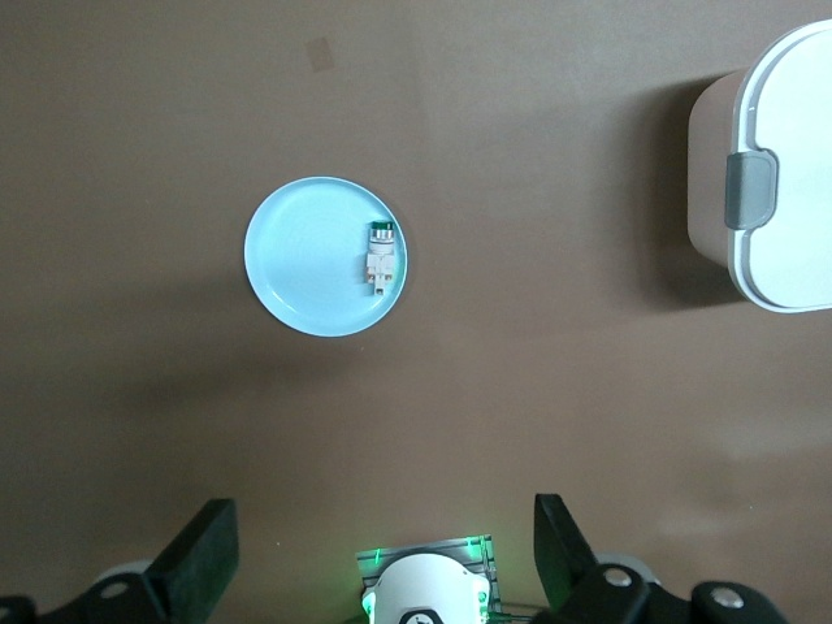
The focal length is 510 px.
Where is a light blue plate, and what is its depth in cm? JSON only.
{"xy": [307, 234], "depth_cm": 57.9}
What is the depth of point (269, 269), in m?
0.589
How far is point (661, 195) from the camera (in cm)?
56.8
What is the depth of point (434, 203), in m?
0.570
